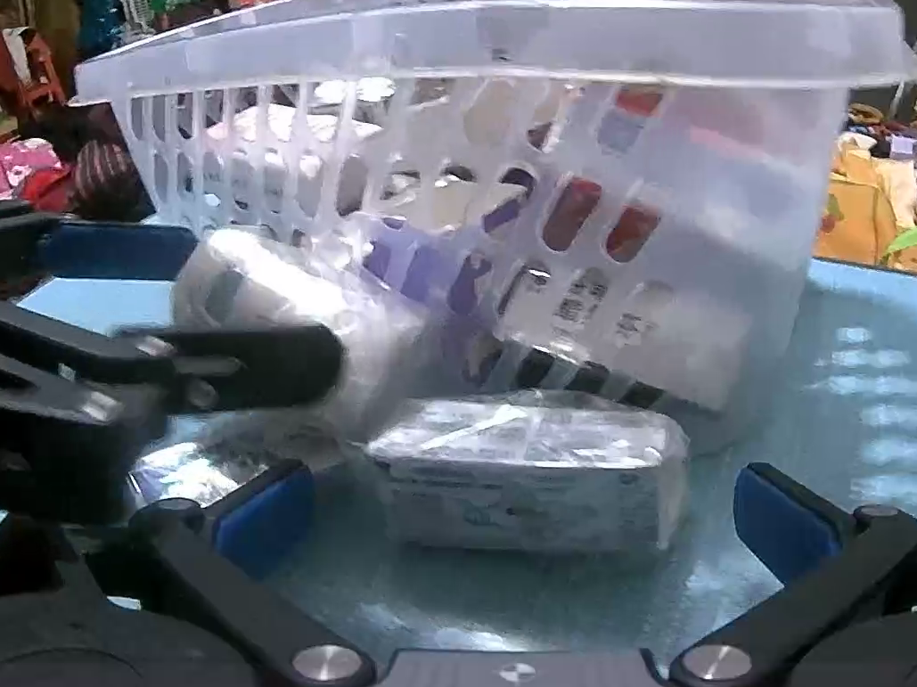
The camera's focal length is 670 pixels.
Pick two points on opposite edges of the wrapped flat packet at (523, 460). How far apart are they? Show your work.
True span ≈ 3.3 cm
Opposite edges: (518, 551), (527, 392)
Apparent span = √((527 − 518)² + (551 − 392)²) = 159 px
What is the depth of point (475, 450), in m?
0.13
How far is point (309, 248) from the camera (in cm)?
18.8
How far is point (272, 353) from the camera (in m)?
0.14
